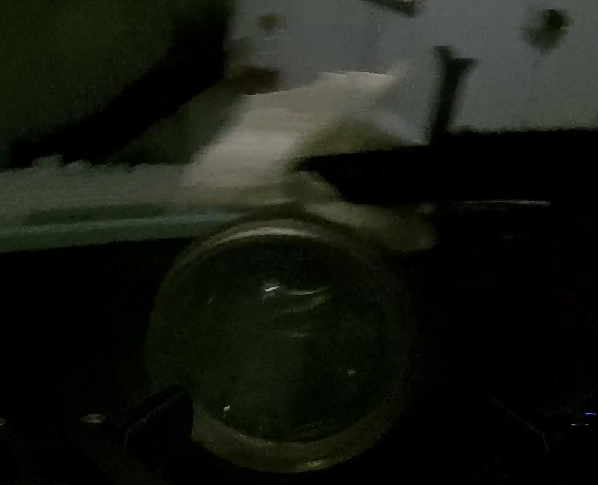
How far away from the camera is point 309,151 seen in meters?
0.171

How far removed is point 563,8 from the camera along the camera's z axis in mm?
1032

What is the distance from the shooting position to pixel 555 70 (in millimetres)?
1100

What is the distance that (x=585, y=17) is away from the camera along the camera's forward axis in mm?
1094

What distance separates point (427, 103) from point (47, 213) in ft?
2.618

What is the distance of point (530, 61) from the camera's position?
3.395 feet

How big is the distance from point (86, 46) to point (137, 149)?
0.551 ft

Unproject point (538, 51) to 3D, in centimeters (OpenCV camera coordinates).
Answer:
(64.0, -54.1, 103.9)

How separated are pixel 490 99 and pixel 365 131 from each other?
1.005m

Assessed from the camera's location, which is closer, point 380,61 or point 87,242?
point 87,242

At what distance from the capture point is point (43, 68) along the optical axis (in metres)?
0.484

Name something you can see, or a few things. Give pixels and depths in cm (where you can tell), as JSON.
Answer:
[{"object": "container", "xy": [280, 346]}, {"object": "pale blurred wad", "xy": [373, 218], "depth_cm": 16.8}]

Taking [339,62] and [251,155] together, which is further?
[339,62]

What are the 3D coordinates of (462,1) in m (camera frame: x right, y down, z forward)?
(0.340, -0.536, 0.844)

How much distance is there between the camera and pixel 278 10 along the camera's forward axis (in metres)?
0.653

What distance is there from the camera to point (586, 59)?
1.158 m

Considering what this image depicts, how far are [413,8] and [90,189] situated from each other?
0.402 m

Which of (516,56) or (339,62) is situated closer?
(339,62)
